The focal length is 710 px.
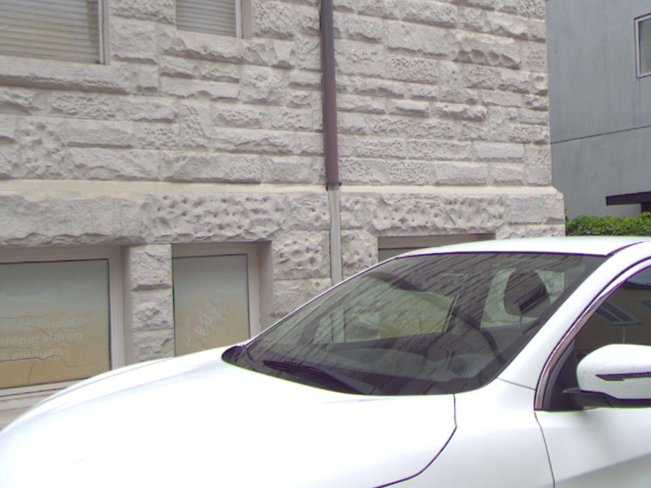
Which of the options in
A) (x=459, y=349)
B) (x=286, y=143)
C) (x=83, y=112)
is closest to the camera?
(x=459, y=349)

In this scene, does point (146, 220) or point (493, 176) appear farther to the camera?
point (493, 176)

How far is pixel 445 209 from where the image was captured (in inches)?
262

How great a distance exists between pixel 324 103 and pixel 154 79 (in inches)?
56.7

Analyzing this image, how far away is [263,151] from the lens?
19.0 ft

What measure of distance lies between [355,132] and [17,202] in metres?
2.85

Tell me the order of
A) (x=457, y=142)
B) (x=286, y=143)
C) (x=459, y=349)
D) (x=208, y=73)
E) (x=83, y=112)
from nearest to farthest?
(x=459, y=349) < (x=83, y=112) < (x=208, y=73) < (x=286, y=143) < (x=457, y=142)

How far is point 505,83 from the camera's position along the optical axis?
715cm

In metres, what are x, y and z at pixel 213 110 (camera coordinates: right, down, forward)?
(-0.88, -1.00, 5.52)

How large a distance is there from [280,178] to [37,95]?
1.94m

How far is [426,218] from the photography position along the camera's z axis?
21.5 feet

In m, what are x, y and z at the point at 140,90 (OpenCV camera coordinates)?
(-1.38, -1.10, 5.26)

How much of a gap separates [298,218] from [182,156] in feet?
3.55

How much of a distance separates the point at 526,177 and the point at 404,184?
5.19ft

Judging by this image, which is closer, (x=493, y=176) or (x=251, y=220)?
(x=251, y=220)

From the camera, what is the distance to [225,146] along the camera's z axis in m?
5.58

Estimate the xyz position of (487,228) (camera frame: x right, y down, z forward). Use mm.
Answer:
(1586, -149, 6947)

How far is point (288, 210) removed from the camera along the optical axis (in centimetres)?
583

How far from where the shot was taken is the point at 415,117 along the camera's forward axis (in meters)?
6.59

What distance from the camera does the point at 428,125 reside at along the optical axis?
6.64 m

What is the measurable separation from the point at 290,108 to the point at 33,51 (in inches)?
78.9

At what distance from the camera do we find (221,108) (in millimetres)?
5546

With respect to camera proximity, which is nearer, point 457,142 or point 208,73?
point 208,73
